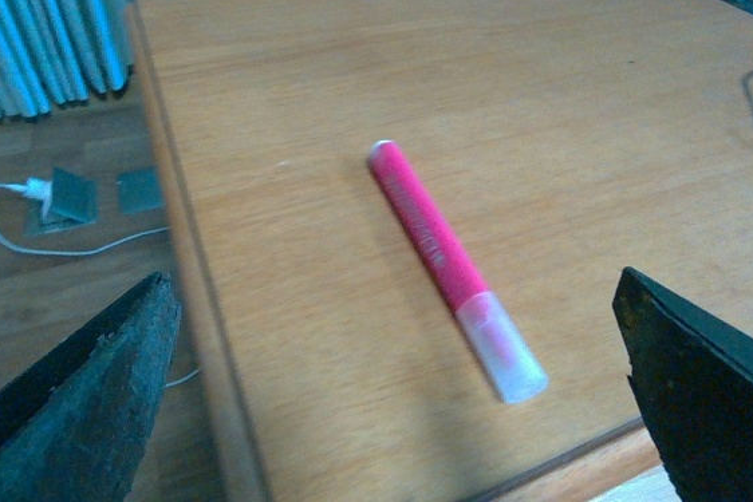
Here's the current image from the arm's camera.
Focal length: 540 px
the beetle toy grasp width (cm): beetle toy not found
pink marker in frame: yes
